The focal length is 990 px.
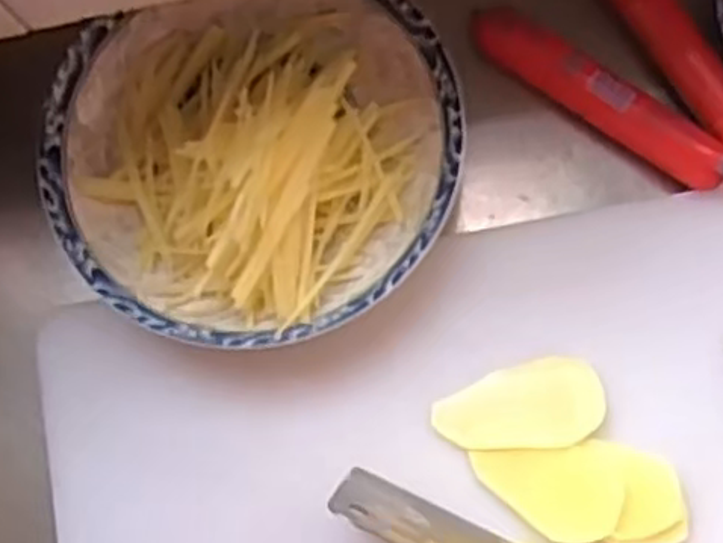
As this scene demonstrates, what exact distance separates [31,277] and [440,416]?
450 mm

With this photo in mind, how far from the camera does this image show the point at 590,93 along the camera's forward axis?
547 mm

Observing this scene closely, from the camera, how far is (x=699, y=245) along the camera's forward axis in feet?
1.763

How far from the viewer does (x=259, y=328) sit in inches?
20.60

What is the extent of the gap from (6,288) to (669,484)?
0.558 meters

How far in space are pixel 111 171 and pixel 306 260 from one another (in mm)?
128

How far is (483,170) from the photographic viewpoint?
22.73 inches

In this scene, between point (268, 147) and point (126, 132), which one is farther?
point (126, 132)

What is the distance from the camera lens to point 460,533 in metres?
0.476

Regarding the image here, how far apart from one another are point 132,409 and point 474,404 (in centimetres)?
18.7

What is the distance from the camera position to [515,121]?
0.579m

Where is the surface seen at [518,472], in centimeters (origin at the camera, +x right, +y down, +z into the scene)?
(8.2, 10.5, 51.2)

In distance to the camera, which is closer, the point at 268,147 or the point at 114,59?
the point at 268,147

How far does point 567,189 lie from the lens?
0.560 m

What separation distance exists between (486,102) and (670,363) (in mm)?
184

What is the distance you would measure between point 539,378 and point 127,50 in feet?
0.969

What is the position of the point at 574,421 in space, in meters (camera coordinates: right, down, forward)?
(0.111, 0.078, 0.515)

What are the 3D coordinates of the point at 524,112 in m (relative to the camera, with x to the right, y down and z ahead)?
(0.093, -0.090, 0.578)

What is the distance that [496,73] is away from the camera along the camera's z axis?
0.588 m

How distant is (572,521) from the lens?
0.501 m
